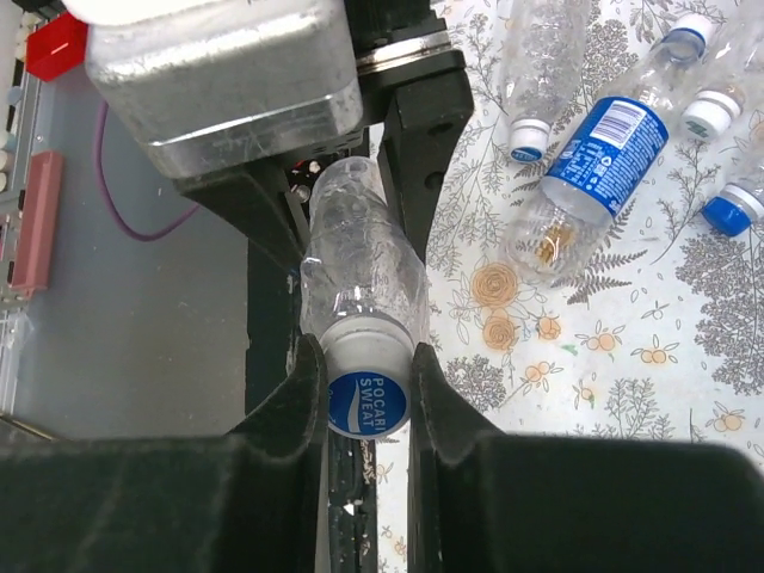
### Rotate this image 180 degrees: would the white cap at pixel <709, 116> then appear higher than the blue cap at pixel <722, 214>? Answer in JSON.
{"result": "no"}

### Which way should the camera pan to bring the flowered table cover at pixel <642, 349> to the middle of the frame: left or right? Answer in JSON.
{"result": "right"}

